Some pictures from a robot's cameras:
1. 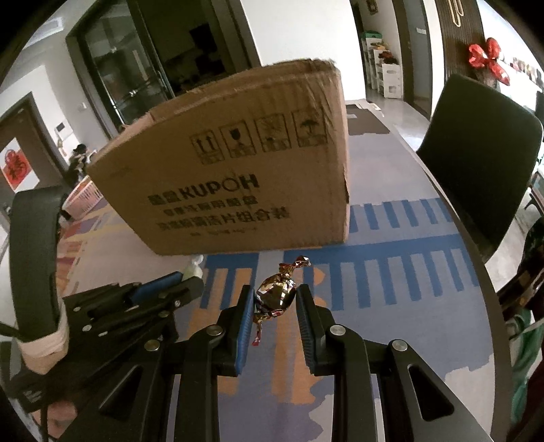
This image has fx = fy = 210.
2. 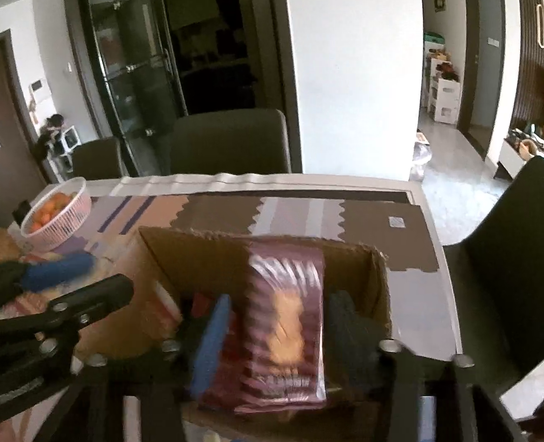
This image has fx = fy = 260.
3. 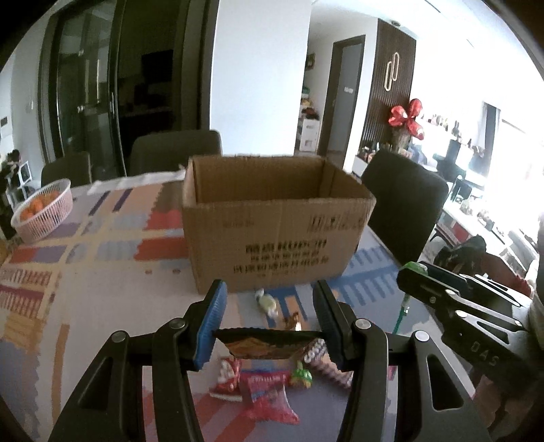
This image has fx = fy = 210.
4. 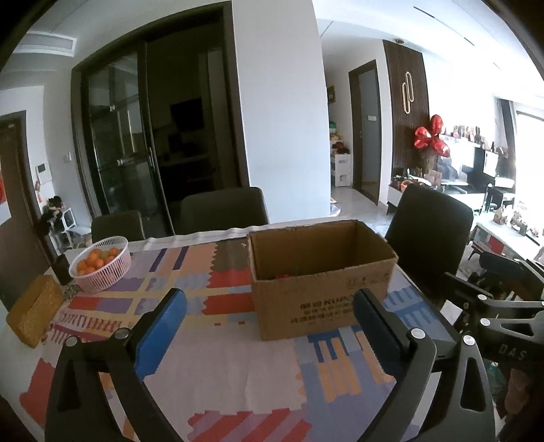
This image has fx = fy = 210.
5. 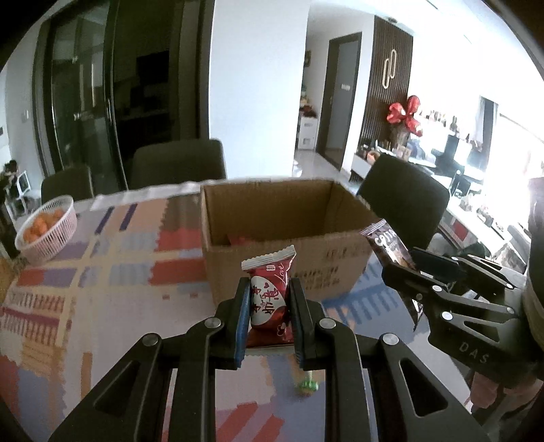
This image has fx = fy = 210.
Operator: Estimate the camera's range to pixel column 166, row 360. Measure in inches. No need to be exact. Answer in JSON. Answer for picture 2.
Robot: {"estimate_in": 3}
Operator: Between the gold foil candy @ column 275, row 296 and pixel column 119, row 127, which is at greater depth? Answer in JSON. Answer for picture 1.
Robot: {"estimate": "pixel column 119, row 127"}
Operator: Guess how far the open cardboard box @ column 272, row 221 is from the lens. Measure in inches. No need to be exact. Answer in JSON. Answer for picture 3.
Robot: {"estimate_in": 9}
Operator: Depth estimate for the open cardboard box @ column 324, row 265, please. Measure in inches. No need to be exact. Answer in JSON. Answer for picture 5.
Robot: {"estimate_in": 10}
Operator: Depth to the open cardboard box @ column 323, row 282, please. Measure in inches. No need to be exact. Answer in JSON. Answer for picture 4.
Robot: {"estimate_in": 11}
